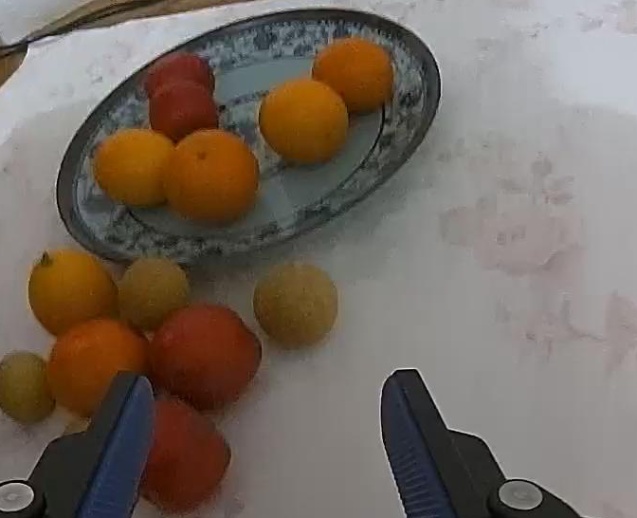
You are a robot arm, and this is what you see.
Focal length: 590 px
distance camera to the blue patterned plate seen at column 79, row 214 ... 23.1 centimeters
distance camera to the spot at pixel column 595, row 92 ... 22.3 centimeters
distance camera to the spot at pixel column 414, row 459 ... 9.2 centimeters
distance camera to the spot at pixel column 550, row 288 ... 17.3 centimeters
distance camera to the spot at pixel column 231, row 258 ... 19.2 centimeters
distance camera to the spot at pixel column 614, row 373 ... 15.0 centimeters
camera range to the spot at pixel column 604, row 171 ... 19.6 centimeters
